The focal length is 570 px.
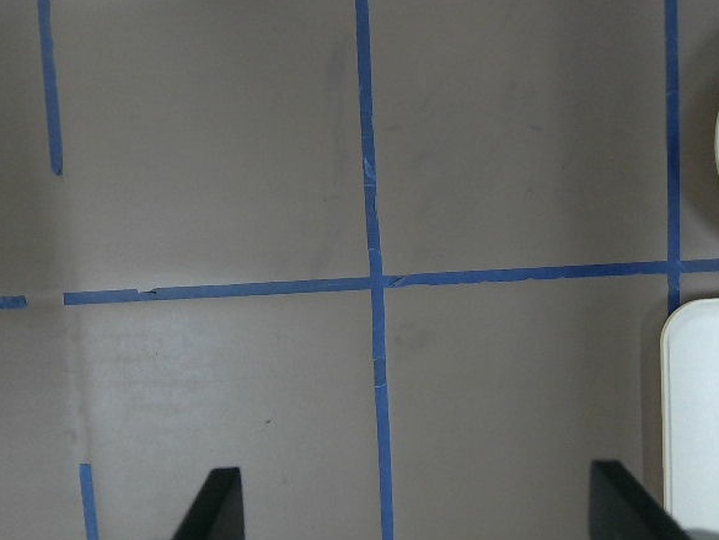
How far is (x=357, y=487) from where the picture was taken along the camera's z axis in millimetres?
474

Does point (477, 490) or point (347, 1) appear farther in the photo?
point (477, 490)

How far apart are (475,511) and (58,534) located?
0.350 meters

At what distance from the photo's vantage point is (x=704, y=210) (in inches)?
17.61

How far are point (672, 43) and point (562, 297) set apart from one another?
0.698ft

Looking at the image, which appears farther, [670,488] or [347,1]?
[670,488]

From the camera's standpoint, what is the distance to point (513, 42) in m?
0.438

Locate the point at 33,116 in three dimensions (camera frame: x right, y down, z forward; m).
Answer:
(-0.254, -0.120, 0.449)

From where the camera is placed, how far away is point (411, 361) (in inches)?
18.24

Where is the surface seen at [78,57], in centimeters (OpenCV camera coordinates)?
(-21.7, -16.4, 44.4)

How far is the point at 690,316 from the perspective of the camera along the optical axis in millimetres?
452

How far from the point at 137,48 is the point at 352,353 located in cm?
29.1

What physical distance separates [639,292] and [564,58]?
0.193m

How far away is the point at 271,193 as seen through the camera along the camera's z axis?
452 mm

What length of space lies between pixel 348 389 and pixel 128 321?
185mm

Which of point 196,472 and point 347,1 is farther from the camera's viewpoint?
point 196,472

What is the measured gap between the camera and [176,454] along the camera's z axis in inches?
18.66

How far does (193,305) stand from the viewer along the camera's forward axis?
462 mm

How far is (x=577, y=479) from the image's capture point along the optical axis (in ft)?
1.543

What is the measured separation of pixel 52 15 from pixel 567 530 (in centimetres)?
58.4

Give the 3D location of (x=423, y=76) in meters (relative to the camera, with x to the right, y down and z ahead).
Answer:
(0.049, -0.149, 0.441)
